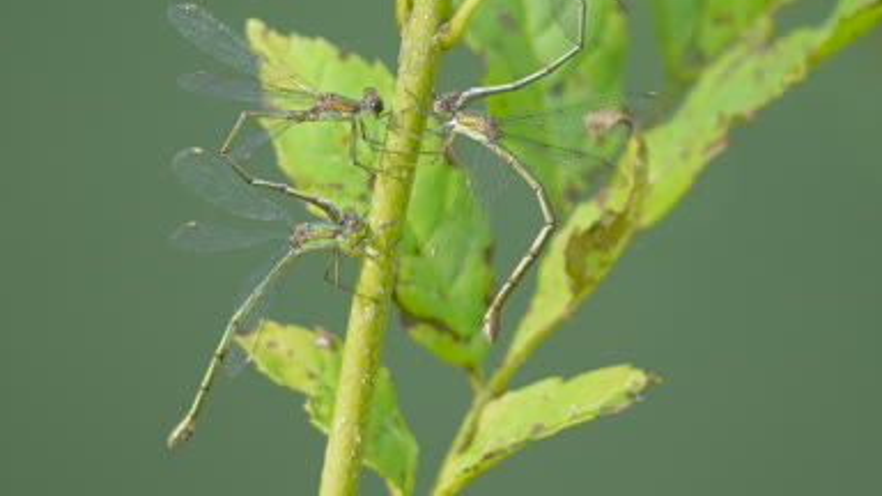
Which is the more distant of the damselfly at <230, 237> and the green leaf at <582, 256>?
The damselfly
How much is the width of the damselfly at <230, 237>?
2.6 cm
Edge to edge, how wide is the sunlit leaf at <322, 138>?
2.4 cm
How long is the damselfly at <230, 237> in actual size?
4.2 cm
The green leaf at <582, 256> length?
3.8 cm
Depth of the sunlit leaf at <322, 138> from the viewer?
27.6 cm
